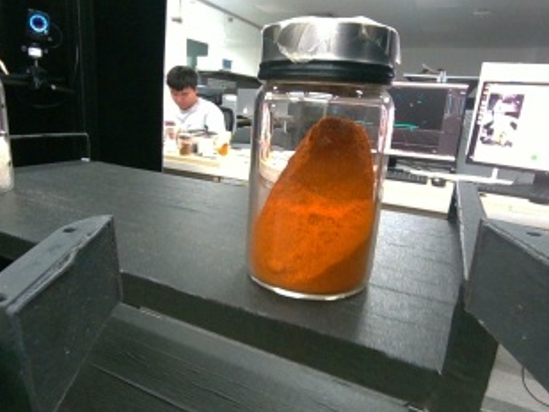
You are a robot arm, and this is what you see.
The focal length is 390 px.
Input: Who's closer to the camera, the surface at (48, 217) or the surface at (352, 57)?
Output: surface at (352, 57)
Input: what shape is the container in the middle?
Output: roughly cylindrical
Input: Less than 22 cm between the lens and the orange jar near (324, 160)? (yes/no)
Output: yes
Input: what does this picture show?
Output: a closed clear jar of orange powder on a black surface in what looks like a lab or office.
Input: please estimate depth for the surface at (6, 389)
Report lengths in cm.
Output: 5.9
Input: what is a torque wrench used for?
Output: tightening bolts to a set torque
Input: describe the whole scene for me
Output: a clear jar partly filled with orange powder stands on a dark surface, with dark gripper-like parts at the lower corners. behind it there's a room with lit computer screens and a person in a white top. another container is partly visible at the left edge.
